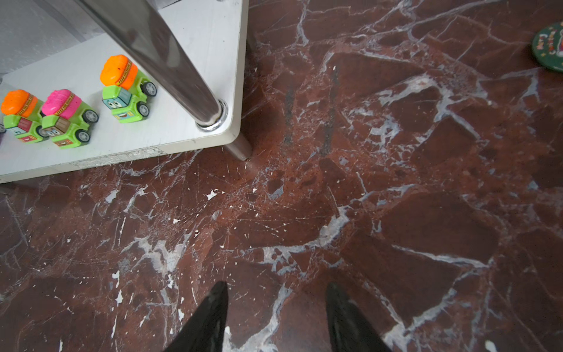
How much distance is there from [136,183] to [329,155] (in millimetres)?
247

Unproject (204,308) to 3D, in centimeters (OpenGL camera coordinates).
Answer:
(-2.6, -4.6, -7.5)

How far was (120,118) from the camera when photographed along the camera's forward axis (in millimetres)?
190

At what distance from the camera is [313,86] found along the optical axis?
0.23m

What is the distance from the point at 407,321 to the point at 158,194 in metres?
0.27

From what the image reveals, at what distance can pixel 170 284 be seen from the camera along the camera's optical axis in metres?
0.20

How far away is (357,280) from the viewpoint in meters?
0.16

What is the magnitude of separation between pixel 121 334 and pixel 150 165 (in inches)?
6.94

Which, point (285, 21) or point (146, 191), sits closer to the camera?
point (146, 191)

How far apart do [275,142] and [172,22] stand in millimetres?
188

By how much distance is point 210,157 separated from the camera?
24.0 centimetres

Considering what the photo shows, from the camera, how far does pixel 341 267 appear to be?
0.533ft

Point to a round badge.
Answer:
(551, 45)

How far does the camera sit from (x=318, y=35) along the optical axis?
0.825ft

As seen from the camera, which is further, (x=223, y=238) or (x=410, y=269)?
(x=223, y=238)

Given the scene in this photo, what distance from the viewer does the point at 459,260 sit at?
142 millimetres

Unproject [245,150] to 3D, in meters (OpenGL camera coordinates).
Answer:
(-0.030, 0.026, -0.212)

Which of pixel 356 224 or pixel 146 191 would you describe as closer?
pixel 356 224
